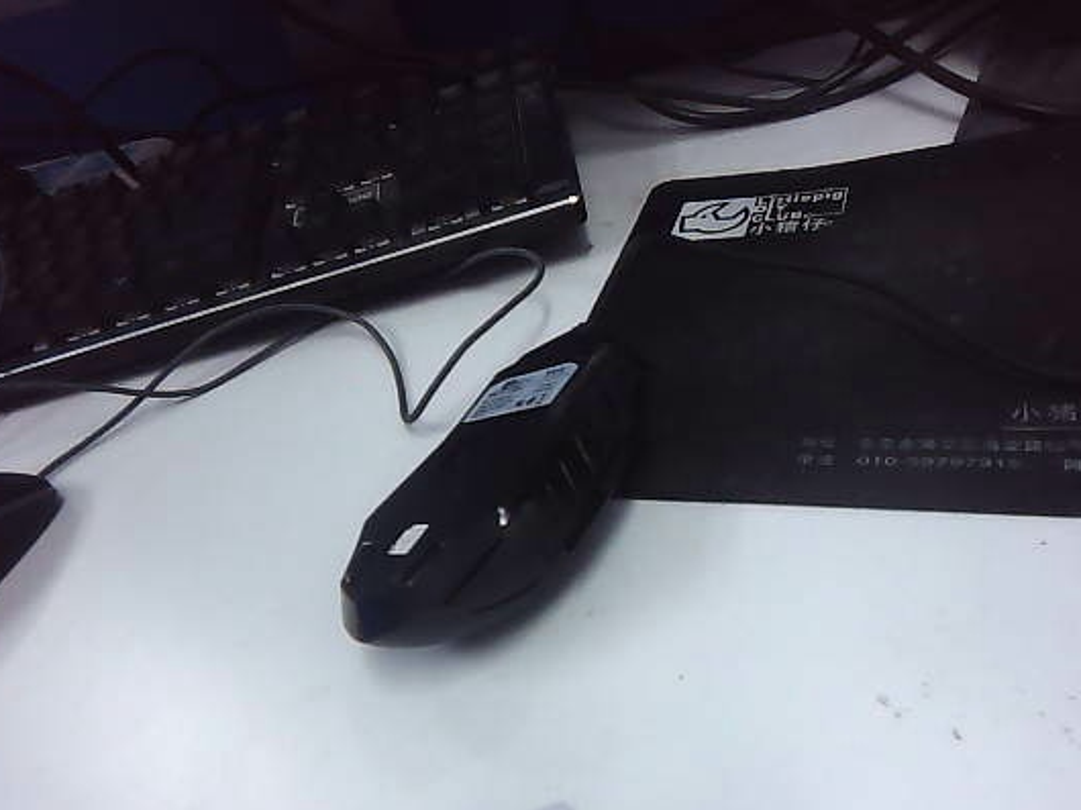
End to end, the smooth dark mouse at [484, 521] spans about 10.8 cm.
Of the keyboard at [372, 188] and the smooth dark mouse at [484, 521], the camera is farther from the keyboard.
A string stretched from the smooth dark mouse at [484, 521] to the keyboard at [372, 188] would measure 25.3 cm.
